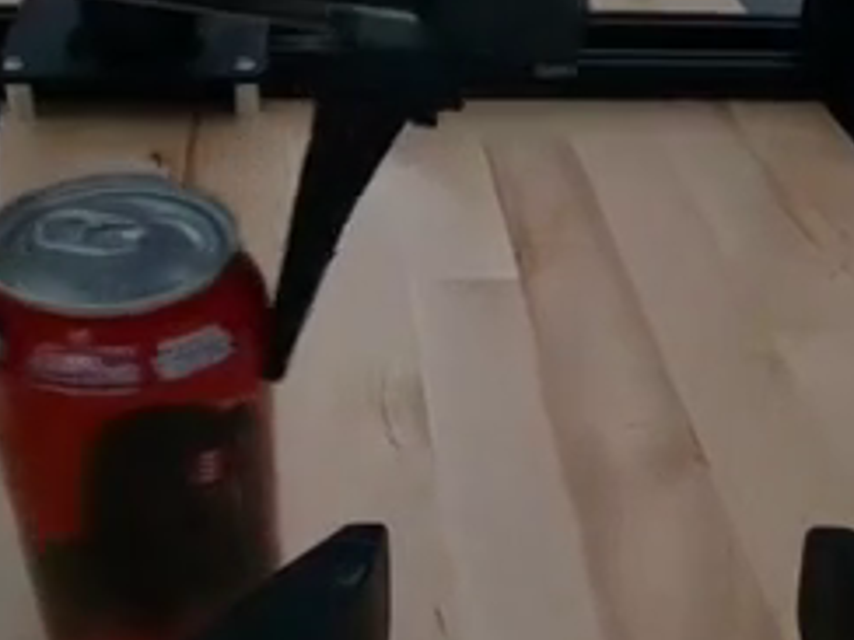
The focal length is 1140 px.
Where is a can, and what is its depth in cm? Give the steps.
Pixel: (117, 323)
Edges: (2, 455), (265, 384)
Span in the image = √((265 - 2)² + (455 - 384)²) = 272 px
True span ≈ 5.8 cm
Depth = focal length × true span / span in the image = 1140 × 5.8 / 272 = 24.3 cm
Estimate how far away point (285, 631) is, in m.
0.081
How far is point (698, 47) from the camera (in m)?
0.620
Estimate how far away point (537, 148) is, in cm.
54.7
